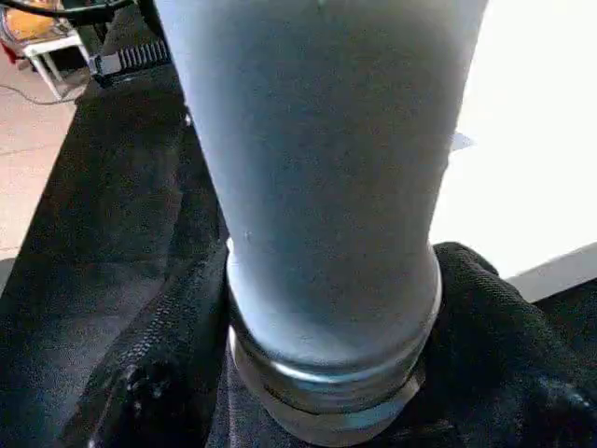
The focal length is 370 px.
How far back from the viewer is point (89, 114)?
10.50 inches

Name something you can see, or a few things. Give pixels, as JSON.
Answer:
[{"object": "leg", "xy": [327, 188]}]
